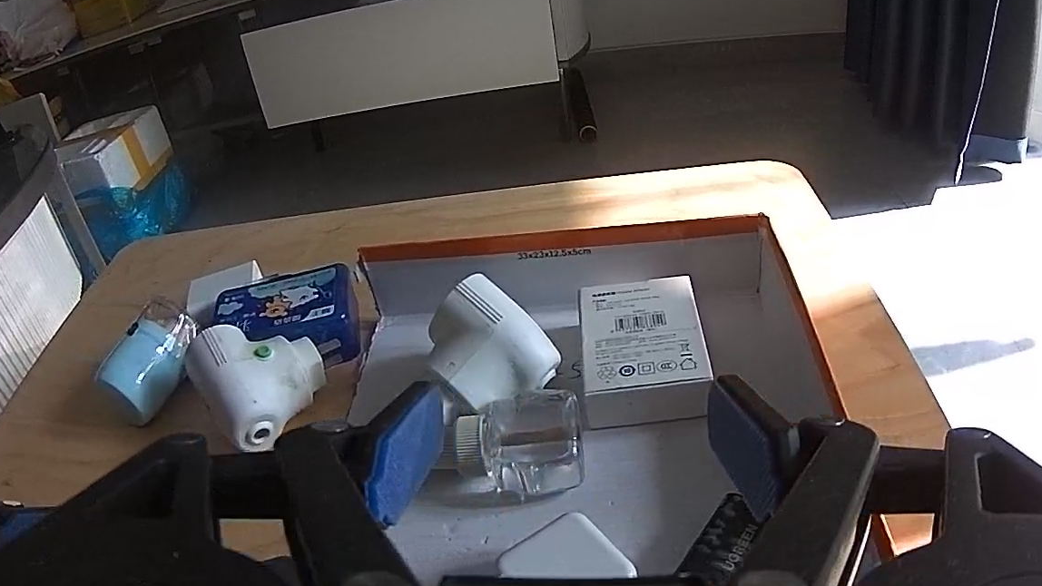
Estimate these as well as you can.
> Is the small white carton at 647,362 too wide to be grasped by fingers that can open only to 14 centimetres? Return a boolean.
false
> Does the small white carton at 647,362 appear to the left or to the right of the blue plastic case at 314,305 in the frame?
right
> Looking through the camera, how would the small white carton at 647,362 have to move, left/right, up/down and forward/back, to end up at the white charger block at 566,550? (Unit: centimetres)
left: 3.5 centimetres, down: 5.4 centimetres, back: 7.7 centimetres
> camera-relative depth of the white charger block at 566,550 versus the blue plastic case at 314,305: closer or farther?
closer
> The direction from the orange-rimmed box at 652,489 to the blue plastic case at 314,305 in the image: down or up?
up
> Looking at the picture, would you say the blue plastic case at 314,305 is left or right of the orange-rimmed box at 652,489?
left
